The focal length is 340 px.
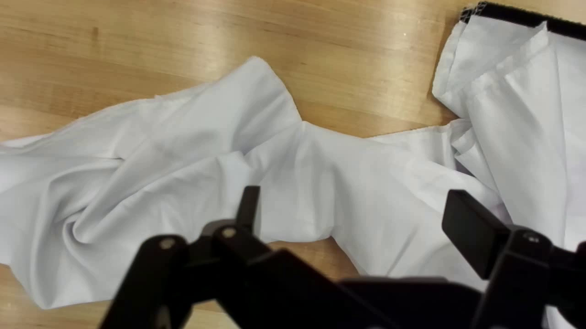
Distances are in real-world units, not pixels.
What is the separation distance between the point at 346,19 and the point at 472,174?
0.178 m

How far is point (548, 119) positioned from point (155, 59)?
31.8 cm

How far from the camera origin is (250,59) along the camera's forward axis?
0.277 meters

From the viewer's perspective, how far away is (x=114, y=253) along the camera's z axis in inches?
11.18

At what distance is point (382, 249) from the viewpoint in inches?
9.86

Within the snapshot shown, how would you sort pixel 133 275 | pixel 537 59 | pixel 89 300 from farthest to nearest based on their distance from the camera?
pixel 89 300
pixel 537 59
pixel 133 275

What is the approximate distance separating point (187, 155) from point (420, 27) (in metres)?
0.228

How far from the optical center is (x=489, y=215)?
131mm

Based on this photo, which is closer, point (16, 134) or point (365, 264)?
point (365, 264)

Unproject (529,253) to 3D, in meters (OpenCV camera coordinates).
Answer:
(0.074, 0.028, 0.105)

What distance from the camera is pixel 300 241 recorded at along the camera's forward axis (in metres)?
0.282

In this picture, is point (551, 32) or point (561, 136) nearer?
point (561, 136)

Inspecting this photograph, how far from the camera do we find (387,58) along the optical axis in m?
0.300

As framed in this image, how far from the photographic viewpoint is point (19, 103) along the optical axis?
286 millimetres

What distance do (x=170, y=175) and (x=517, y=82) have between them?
0.913ft

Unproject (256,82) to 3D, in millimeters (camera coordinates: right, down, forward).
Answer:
(-30, -67, 270)

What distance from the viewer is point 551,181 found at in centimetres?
25.8

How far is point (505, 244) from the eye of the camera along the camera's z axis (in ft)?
0.388

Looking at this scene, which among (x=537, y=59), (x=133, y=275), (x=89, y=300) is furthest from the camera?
(x=89, y=300)

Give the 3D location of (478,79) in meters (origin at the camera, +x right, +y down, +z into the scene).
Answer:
(0.150, -0.070, 0.274)

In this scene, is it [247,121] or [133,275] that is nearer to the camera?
[133,275]

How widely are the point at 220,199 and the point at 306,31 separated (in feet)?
0.532

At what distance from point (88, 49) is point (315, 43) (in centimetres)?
19.3
